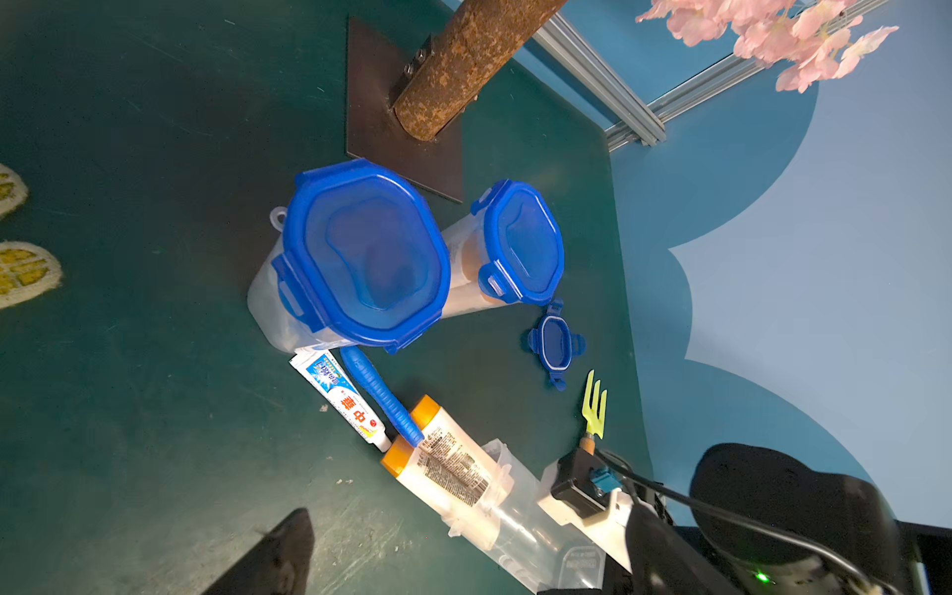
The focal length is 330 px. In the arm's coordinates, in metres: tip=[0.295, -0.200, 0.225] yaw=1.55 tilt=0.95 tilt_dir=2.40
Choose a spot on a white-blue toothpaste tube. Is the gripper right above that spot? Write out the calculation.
White-blue toothpaste tube: at (315, 364)
Going straight down, the gripper lands at: (277, 439)
Offset right in the image ≈ 0.022 m
Offset up in the image ≈ 0.052 m
Image right, in the arm's axes = (cos(yaw), sin(yaw)) = (cos(1.55), sin(1.55)) = (0.021, 1.000)
Image up, in the arm's axes = (-sin(yaw), cos(yaw)) = (-1.000, 0.021)
Move = offset right × image right + offset up × image up = 0.022 × (0.021, 1.000) + 0.052 × (-1.000, 0.021) = (-0.052, 0.023) m
Target = tip + move = (0.295, -0.200) + (-0.052, 0.023) = (0.243, -0.177) m
Length of the move = √((-0.052)² + 0.023²) = 0.057 m
Lined up (within 0.02 m)? 0.057 ≥ 0.02, so no
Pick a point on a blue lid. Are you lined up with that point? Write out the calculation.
Blue lid: at (362, 267)
Going straight down, the gripper lands at: (277, 439)
Offset right in the image ≈ -0.004 m
Offset up in the image ≈ 0.087 m
Image right, in the arm's axes = (cos(yaw), sin(yaw)) = (cos(1.55), sin(1.55)) = (0.021, 1.000)
Image up, in the arm's axes = (-sin(yaw), cos(yaw)) = (-1.000, 0.021)
Move = offset right × image right + offset up × image up = -0.004 × (0.021, 1.000) + 0.087 × (-1.000, 0.021) = (-0.087, -0.002) m
Target = tip + move = (0.295, -0.200) + (-0.087, -0.002) = (0.208, -0.202) m
Length of the move = √((-0.087)² + (-0.002)²) = 0.087 m
Lined up (within 0.02 m)? 0.087 ≥ 0.02, so no
